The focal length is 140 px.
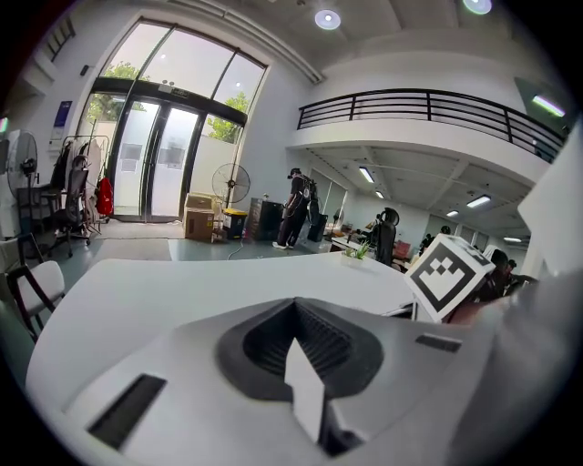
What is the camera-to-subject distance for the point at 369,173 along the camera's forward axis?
3381 millimetres

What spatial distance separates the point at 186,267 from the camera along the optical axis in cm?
29.6

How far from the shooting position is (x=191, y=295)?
22.4 centimetres

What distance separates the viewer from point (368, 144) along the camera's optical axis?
82.75 inches

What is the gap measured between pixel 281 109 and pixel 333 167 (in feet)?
9.213

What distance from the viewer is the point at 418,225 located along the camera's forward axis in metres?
4.669

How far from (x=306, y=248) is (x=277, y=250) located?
1.013 metres

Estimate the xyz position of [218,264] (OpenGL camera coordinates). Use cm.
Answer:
(-20.9, -9.1, -35.4)

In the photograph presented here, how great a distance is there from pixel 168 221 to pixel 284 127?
139.92 inches

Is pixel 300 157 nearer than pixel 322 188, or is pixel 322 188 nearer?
pixel 300 157

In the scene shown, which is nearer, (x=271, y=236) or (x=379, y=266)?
(x=379, y=266)

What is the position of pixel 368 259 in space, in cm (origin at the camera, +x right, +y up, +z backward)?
(44.3, -16.2, -73.8)

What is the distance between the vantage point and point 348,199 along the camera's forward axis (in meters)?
6.556

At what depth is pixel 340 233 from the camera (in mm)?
6154

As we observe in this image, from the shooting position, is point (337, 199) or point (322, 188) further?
point (337, 199)

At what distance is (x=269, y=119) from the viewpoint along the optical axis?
2751 millimetres

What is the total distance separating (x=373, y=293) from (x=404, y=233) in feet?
21.738
